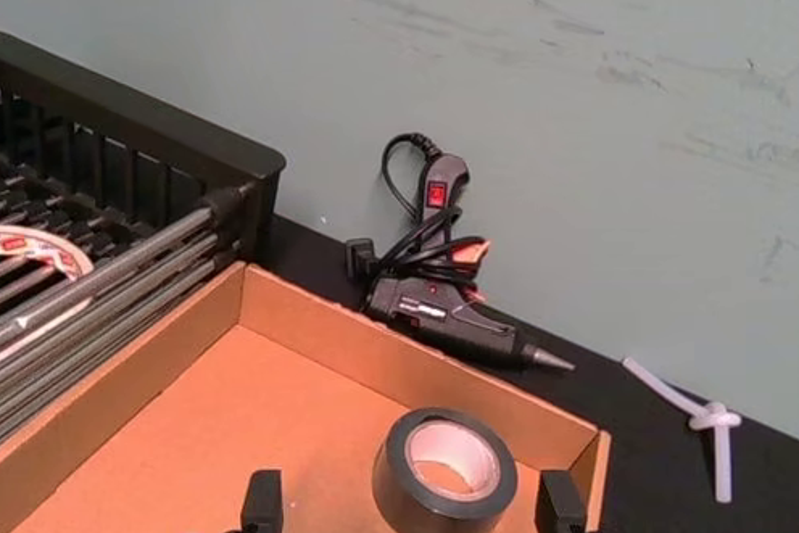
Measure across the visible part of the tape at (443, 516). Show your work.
Real size: about 5.6 cm
Edge pixels: (380, 449), (503, 510)
Apparent size = sqrt((503 - 380)^2 + (510 - 449)^2) = 137 px
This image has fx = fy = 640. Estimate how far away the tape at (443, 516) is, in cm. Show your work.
Distance from the camera = focal length * real size / apparent size = 640 * 5.6 / 137 = 26.2 cm
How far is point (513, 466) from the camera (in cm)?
27.4
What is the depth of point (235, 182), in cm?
31.2
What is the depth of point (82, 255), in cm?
32.4
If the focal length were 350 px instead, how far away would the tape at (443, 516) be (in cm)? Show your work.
Distance from the camera = focal length * real size / apparent size = 350 * 5.6 / 137 = 14.3 cm
